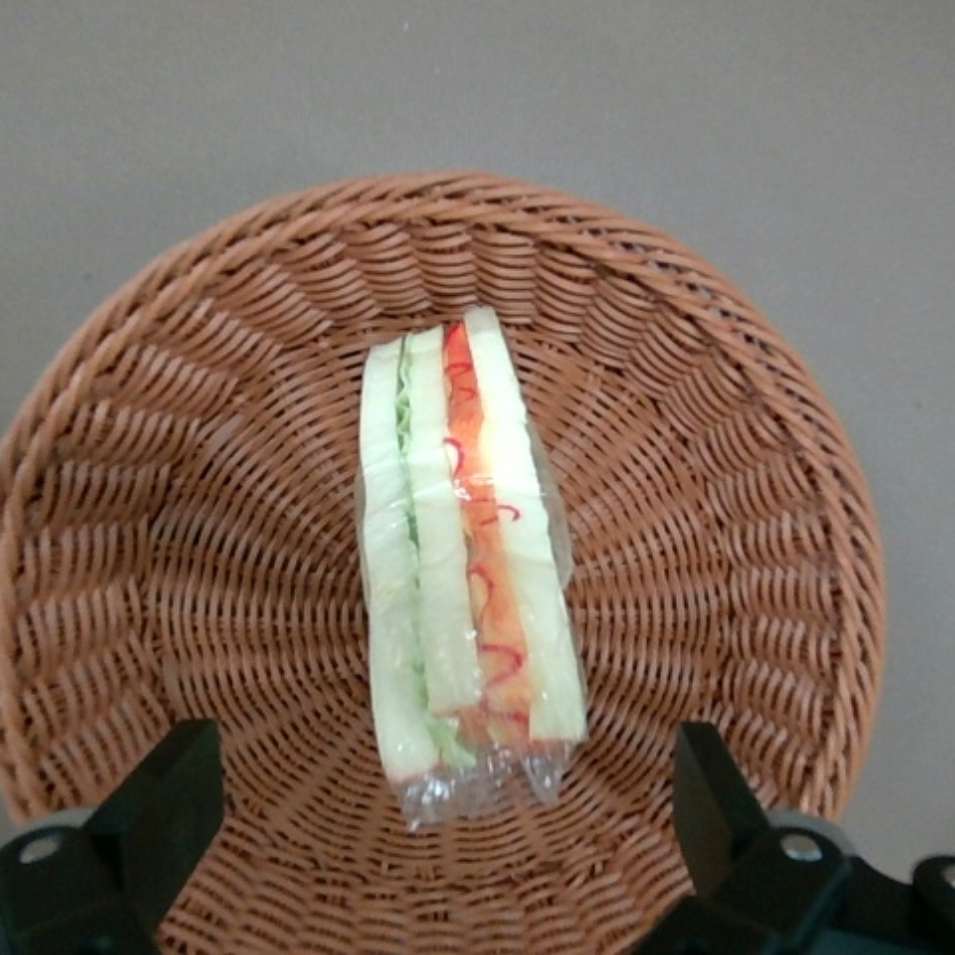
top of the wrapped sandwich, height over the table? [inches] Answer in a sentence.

Measured up from the table, the highest point of the wrapped sandwich is at 5.2 inches.

